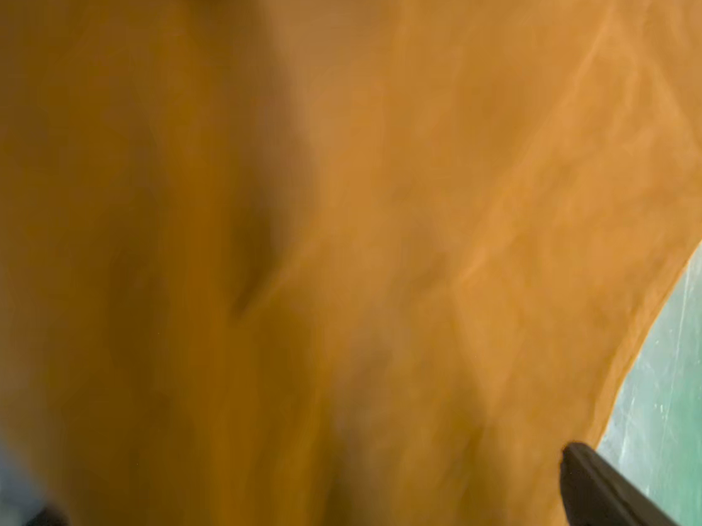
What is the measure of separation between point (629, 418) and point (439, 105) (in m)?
0.30

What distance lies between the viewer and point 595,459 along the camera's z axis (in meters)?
0.09

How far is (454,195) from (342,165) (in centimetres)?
4.6

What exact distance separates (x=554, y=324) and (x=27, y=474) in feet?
0.61

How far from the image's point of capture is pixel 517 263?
0.555ft

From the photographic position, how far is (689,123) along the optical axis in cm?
28.2

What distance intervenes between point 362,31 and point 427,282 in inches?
2.86

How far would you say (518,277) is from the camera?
170 millimetres

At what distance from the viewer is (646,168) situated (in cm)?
24.5

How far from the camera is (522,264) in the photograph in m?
0.17

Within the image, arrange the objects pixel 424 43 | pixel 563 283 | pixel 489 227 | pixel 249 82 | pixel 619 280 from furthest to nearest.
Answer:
1. pixel 619 280
2. pixel 563 283
3. pixel 489 227
4. pixel 424 43
5. pixel 249 82

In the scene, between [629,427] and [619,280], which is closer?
[619,280]

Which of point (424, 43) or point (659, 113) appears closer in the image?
point (424, 43)

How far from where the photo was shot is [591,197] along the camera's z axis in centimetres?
20.3

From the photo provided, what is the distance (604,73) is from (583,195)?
5.5cm

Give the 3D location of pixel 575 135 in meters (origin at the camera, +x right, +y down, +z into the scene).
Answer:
(0.099, -0.053, 0.185)

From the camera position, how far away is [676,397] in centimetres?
39.6

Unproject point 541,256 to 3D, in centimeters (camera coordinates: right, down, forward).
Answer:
(8.0, -0.3, 18.0)

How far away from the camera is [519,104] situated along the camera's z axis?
15.5 cm

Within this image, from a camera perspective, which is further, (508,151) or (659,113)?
(659,113)

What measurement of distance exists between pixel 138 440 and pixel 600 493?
9.0 centimetres

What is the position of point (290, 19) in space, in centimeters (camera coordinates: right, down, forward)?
(-1.5, -5.5, 9.9)

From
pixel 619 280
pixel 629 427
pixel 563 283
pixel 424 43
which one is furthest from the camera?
pixel 629 427
